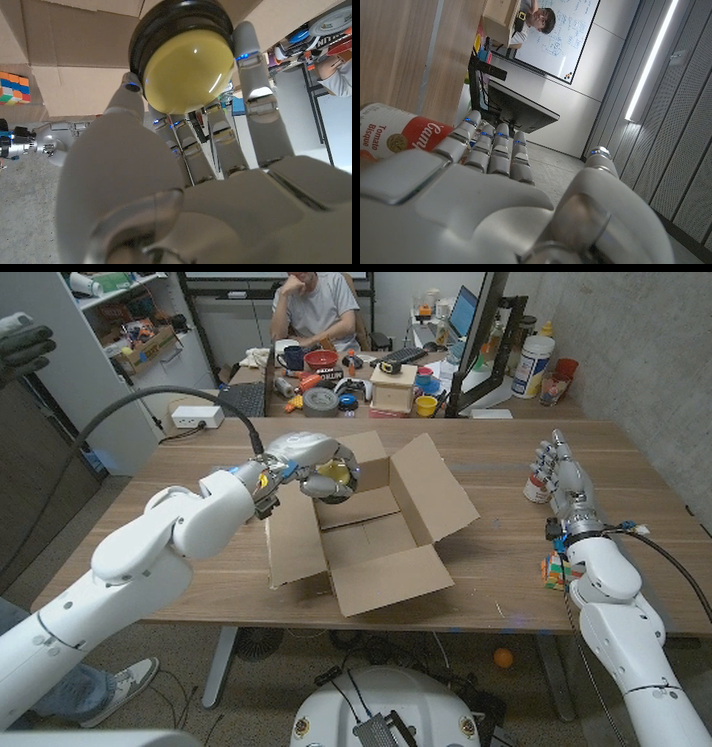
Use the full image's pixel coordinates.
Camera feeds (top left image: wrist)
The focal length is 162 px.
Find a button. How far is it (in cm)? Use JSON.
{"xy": [180, 54], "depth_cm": 10.3}
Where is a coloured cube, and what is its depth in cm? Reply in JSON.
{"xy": [11, 87], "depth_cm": 39.8}
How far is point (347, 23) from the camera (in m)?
0.538
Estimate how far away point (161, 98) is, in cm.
12.4
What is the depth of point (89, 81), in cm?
28.3
